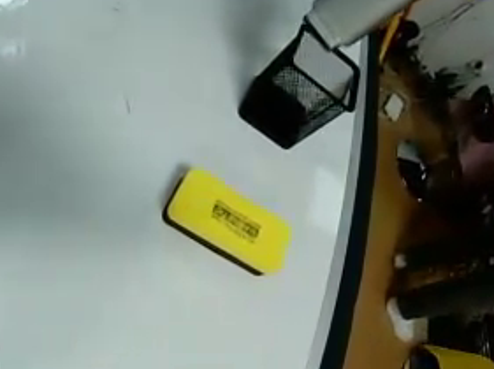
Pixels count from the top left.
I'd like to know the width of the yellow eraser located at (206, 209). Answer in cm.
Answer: 5.4 centimetres
